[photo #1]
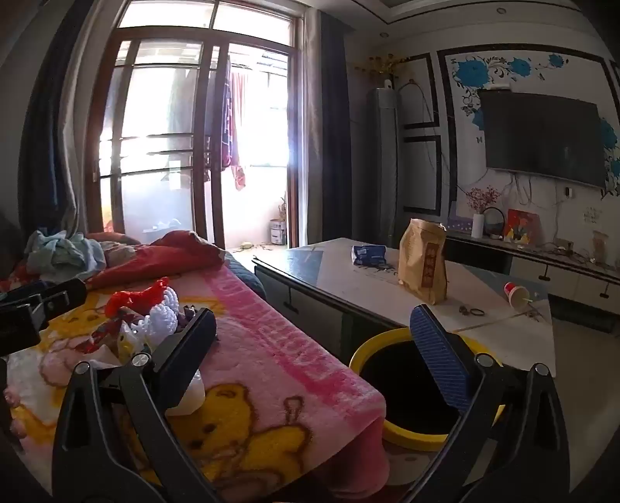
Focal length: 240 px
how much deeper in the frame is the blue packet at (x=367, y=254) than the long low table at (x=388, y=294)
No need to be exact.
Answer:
Around 30cm, I think.
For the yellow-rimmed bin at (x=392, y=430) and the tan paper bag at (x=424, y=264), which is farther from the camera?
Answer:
The tan paper bag, it's more distant.
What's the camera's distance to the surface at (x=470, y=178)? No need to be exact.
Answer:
Close to 177cm.
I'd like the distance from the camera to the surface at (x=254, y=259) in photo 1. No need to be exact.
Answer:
The depth is 118cm.
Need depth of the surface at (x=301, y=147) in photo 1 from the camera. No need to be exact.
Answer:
193cm.
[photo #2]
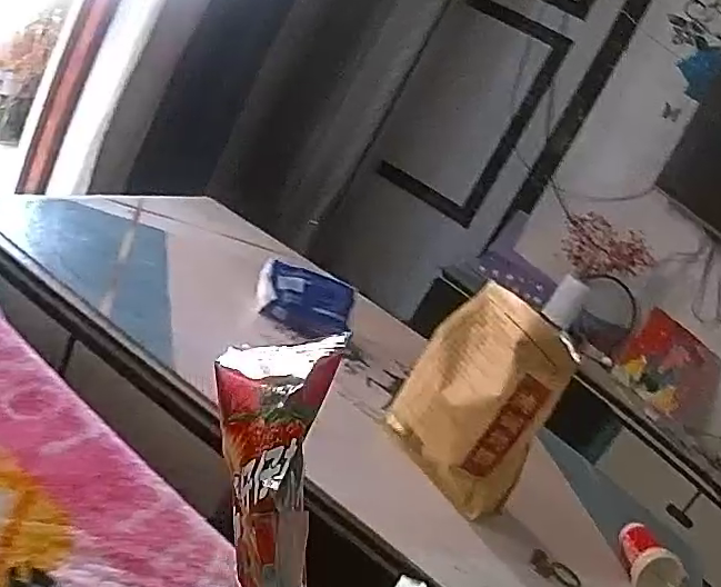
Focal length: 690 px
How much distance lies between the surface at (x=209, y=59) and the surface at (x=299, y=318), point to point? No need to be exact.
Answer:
Roughly 110cm.
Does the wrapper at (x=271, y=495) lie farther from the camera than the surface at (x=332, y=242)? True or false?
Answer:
False.
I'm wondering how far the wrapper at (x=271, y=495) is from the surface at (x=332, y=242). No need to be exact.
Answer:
Close to 243cm.
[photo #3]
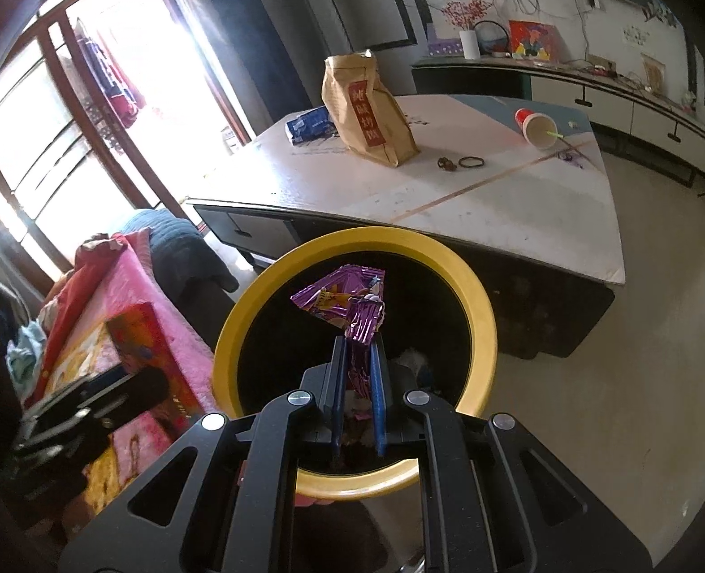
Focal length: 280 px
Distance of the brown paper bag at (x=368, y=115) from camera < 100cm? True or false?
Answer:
True.
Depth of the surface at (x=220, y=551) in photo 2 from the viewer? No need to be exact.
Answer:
Around 35cm.
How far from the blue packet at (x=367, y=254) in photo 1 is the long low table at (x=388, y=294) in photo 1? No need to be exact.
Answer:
That's roughly 33cm.
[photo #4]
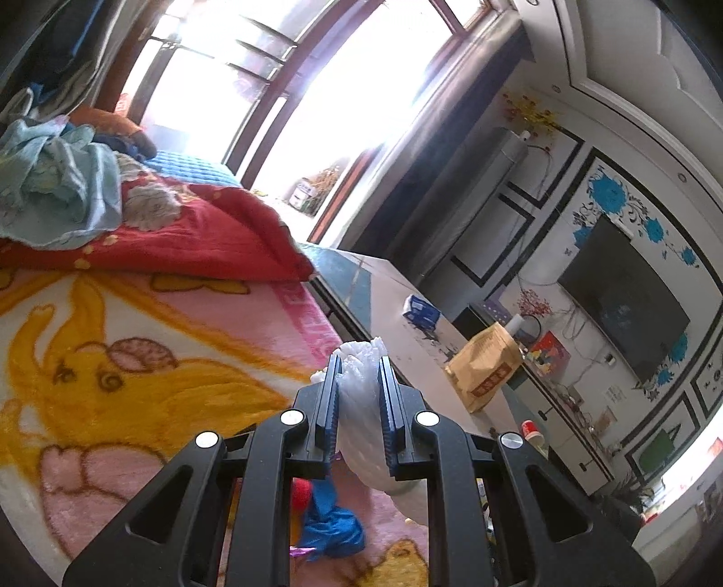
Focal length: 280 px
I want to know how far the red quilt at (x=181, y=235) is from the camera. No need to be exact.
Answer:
About 34cm from the camera.
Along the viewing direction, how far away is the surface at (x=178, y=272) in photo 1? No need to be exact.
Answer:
About 57cm from the camera.
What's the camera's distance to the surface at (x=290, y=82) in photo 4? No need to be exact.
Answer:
The camera is 112cm from the surface at (x=290, y=82) in photo 4.
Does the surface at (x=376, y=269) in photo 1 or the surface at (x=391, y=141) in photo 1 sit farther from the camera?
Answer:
The surface at (x=391, y=141) in photo 1 is farther.
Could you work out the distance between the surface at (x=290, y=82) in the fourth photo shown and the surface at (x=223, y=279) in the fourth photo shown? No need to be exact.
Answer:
134cm
